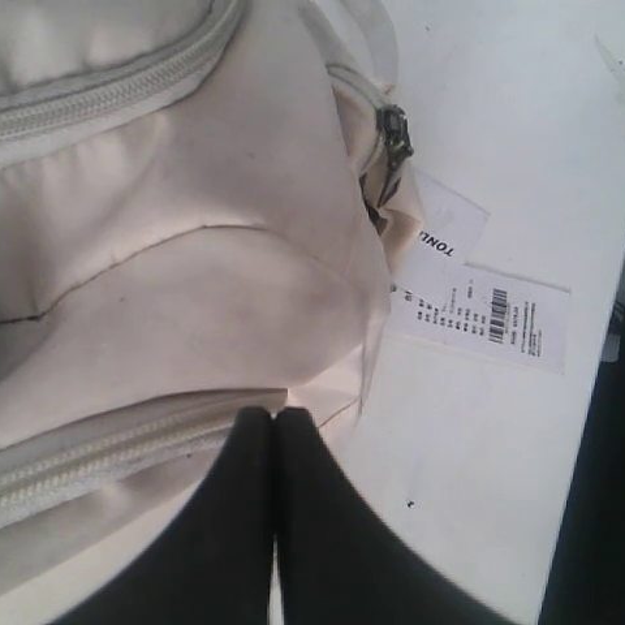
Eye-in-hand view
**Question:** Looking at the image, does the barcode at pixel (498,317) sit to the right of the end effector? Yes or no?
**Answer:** Yes.

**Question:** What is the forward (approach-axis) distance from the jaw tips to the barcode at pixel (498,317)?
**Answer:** 22.2 centimetres.

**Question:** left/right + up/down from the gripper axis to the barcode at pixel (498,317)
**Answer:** Right by 12.6 centimetres / down by 6.9 centimetres.

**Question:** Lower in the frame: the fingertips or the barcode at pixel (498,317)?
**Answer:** The fingertips.

